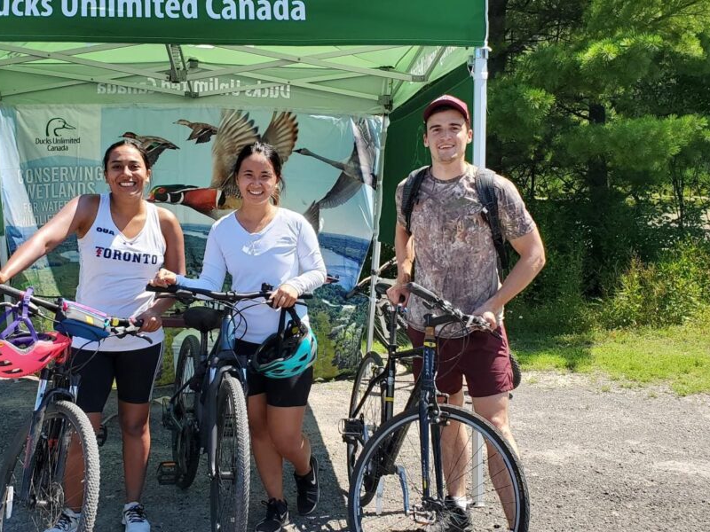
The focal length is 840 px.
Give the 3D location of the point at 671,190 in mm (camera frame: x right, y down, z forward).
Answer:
(4097, -984, 11128)

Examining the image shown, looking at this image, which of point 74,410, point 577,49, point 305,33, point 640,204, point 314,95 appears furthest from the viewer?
point 640,204

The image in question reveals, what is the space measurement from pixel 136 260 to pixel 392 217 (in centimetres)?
317

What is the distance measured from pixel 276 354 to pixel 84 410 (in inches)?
32.1

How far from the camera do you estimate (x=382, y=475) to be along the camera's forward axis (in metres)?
3.60

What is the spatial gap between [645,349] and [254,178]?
5.62 meters

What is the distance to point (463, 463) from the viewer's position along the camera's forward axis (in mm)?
3497

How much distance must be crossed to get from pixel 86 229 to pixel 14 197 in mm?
3213

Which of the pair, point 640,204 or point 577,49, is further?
point 640,204

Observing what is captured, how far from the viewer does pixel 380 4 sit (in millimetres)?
4042

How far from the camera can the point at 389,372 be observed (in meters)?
3.75

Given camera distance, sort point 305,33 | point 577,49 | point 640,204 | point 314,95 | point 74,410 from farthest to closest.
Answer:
1. point 640,204
2. point 577,49
3. point 314,95
4. point 305,33
5. point 74,410

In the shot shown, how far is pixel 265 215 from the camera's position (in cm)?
357

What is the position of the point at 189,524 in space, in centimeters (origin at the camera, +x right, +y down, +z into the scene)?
(-77, 121, 389)

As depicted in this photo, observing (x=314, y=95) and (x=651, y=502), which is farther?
(x=314, y=95)

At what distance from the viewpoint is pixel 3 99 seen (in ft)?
21.3

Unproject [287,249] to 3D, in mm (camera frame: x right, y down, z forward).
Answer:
(-289, -70, 3560)

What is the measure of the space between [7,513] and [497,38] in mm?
8383

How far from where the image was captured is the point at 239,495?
315 cm

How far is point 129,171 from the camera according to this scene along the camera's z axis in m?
3.42

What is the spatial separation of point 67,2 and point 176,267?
1337mm

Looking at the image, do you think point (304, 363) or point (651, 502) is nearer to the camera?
point (304, 363)

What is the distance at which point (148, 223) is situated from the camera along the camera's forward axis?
3586 mm
